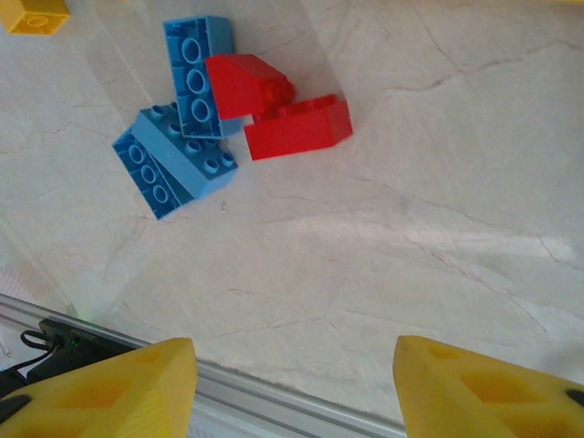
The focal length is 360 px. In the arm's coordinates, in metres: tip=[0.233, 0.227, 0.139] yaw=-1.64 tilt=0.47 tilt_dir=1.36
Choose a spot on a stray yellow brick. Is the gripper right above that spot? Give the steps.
Stray yellow brick: at (32, 14)
Going straight down, the gripper lands at: (397, 201)
Gap right in the picture ≈ -0.242 m
Gap up in the picture ≈ 0.108 m
Picture right, in the arm's axes = (cos(yaw), sin(yaw)) = (cos(-1.64), sin(-1.64)) = (-0.069, -0.998)
Picture up, in the arm's axes = (-sin(yaw), cos(yaw)) = (0.998, -0.069)
Move = gap right × picture right + gap up × picture up = -0.242 × (-0.069, -0.998) + 0.108 × (0.998, -0.069) = (0.124, 0.234) m
Target = tip + move = (0.233, 0.227) + (0.124, 0.234) = (0.357, 0.461) m
Length of the move = √(0.124² + 0.234²) = 0.265 m
Lined up (within 0.02 m)? 0.265 ≥ 0.02, so no
